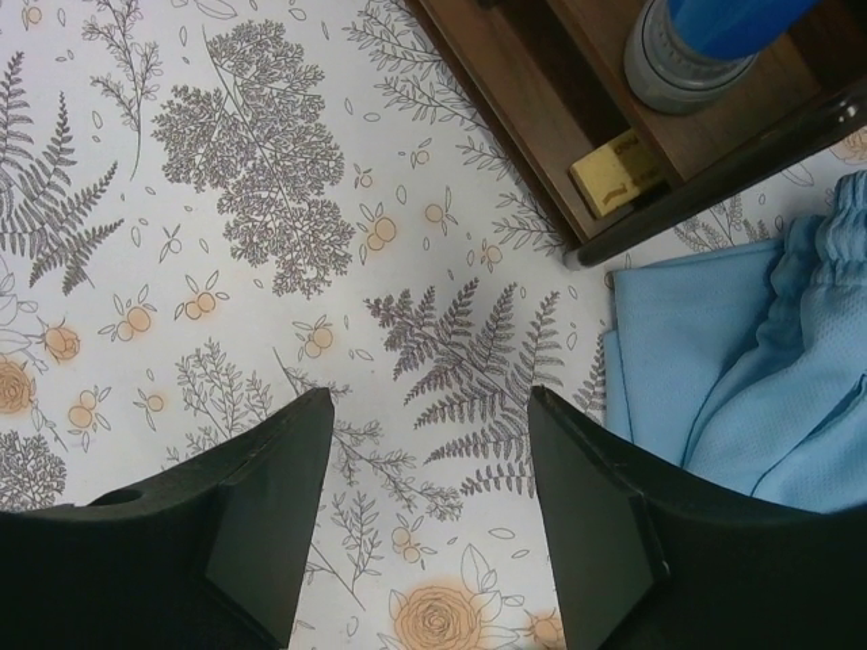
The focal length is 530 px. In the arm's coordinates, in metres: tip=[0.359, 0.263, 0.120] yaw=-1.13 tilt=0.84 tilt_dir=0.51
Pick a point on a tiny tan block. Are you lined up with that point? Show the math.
Tiny tan block: pixel (618, 172)
Going straight down, the gripper lands at: (448, 363)
Offset right in the picture ~ 0.062 m
Offset up in the picture ~ 0.073 m
Picture right, in the arm's axes = (cos(yaw), sin(yaw)) = (cos(-1.13), sin(-1.13)) = (0.427, -0.904)
Picture up, in the arm's axes = (-sin(yaw), cos(yaw)) = (0.904, 0.427)
Move = offset right * picture right + offset up * picture up = 0.062 * (0.427, -0.904) + 0.073 * (0.904, 0.427) = (0.092, -0.025) m
Target = tip + move = (0.359, 0.263) + (0.092, -0.025) = (0.451, 0.238) m
Length of the move = sqrt(0.092**2 + (-0.025)**2) = 0.095 m
Lined up (within 0.02 m)? 0.095 >= 0.02, so no
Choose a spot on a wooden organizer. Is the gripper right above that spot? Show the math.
Wooden organizer: pixel (537, 64)
Going straight down, the gripper lands at: (448, 363)
Offset right in the picture ~ 0.035 m
Offset up in the picture ~ 0.116 m
Picture right, in the arm's axes = (cos(yaw), sin(yaw)) = (cos(-1.13), sin(-1.13)) = (0.427, -0.904)
Picture up, in the arm's axes = (-sin(yaw), cos(yaw)) = (0.904, 0.427)
Move = offset right * picture right + offset up * picture up = 0.035 * (0.427, -0.904) + 0.116 * (0.904, 0.427) = (0.120, 0.018) m
Target = tip + move = (0.359, 0.263) + (0.120, 0.018) = (0.479, 0.281) m
Length of the move = sqrt(0.120**2 + 0.018**2) = 0.121 m
Lined up (within 0.02 m)? 0.121 >= 0.02, so no
